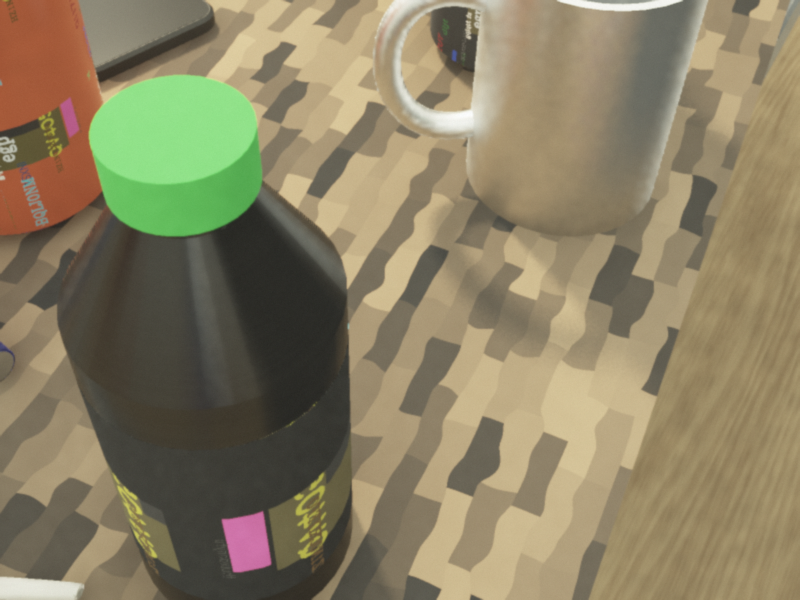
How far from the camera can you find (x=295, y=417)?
0.219 metres

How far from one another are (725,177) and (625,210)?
0.053m

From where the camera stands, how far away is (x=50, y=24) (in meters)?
0.323

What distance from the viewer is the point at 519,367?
0.341 meters

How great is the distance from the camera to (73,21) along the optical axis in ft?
1.103

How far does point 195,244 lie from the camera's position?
7.58 inches

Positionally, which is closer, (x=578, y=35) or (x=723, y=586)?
(x=578, y=35)

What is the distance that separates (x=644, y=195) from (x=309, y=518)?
194 mm

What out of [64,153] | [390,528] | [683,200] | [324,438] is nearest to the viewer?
[324,438]

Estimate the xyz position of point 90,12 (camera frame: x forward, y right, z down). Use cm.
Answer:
(44.9, -13.4, -12.5)

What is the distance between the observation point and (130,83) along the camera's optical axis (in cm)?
43.2

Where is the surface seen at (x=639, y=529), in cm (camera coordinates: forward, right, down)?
(110.2, 25.5, 24.4)

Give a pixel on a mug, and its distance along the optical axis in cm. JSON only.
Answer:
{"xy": [557, 103], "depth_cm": 33.6}

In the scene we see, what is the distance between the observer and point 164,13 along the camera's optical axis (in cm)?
45.0

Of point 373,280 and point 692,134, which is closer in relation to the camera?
point 373,280

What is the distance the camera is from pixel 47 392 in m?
0.330

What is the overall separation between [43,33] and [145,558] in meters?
0.164

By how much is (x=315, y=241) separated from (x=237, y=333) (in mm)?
30
